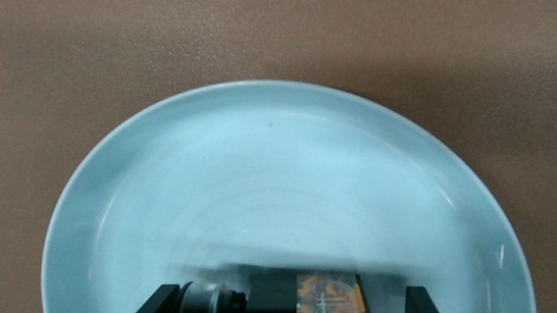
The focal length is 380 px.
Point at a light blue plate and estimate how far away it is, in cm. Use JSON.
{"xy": [231, 179], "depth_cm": 14.4}
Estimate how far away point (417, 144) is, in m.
0.123
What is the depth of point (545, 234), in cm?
14.2
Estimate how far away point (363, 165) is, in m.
0.136
